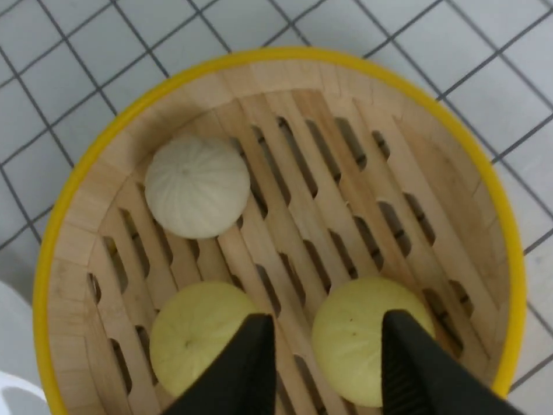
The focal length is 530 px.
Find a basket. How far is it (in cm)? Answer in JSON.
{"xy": [377, 199], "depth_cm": 27.0}
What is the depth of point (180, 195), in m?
0.25
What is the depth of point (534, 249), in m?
0.28
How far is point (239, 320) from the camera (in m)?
0.24
